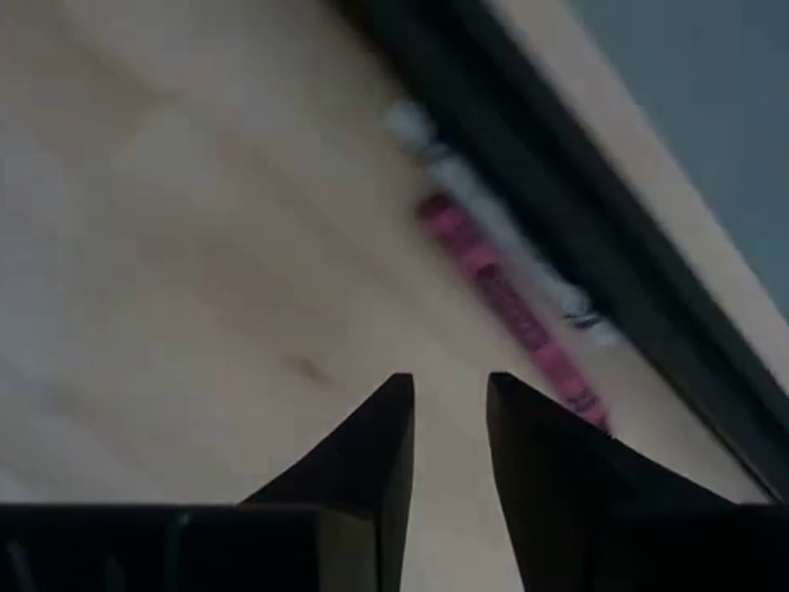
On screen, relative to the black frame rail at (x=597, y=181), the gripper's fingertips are lower.
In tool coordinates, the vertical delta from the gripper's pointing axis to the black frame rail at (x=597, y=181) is 0.038m up.
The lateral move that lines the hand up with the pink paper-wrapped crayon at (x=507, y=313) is 0.017m to the right.
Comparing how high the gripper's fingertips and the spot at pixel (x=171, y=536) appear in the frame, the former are higher.
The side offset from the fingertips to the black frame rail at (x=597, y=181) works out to 0.033m to the right.
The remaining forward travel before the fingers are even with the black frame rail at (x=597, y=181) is 0.027m.
